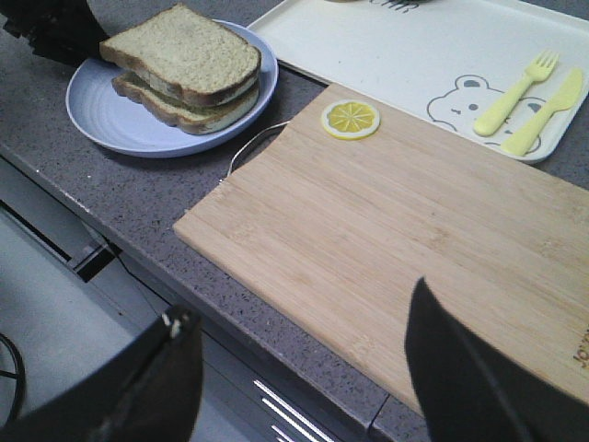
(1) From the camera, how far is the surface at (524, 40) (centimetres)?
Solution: I'd say 54.0 centimetres.
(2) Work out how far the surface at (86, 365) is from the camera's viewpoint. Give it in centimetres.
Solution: About 121.0 centimetres.
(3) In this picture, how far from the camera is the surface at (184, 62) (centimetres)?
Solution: About 45.2 centimetres.
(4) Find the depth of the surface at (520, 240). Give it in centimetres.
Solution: Roughly 35.9 centimetres.
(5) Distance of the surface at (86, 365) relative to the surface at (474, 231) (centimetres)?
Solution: Around 115.9 centimetres.
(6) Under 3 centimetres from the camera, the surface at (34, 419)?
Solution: Nope.
